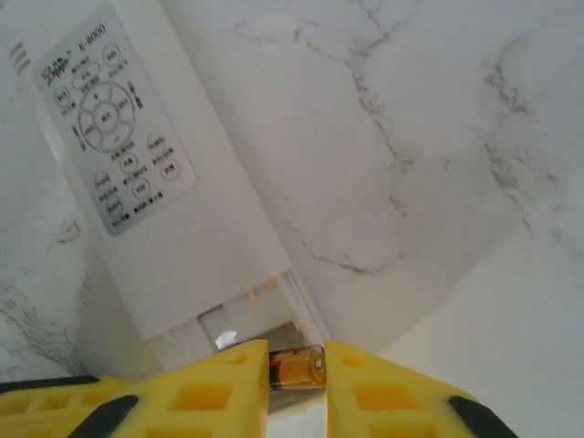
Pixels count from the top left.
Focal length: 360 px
(1) Is a rightward move in the image the correct choice for getting from the battery at pixel (297, 369) to the white remote control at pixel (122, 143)?
(A) yes
(B) no
Solution: B
(2) Would the white remote control survive a crop that discards the left half of the image?
(A) no
(B) yes
Solution: A
